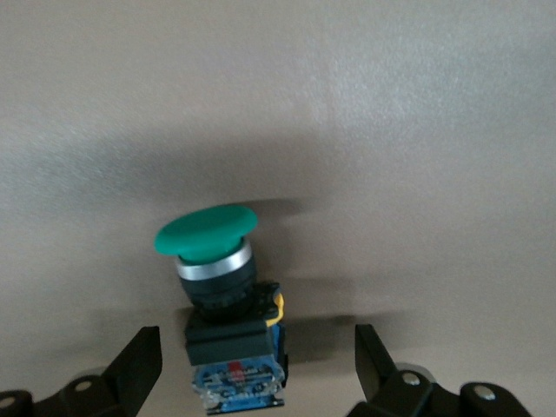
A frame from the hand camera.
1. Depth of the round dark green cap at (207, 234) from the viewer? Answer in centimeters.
12.3 centimeters
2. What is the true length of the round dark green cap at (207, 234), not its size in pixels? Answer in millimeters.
38 millimeters
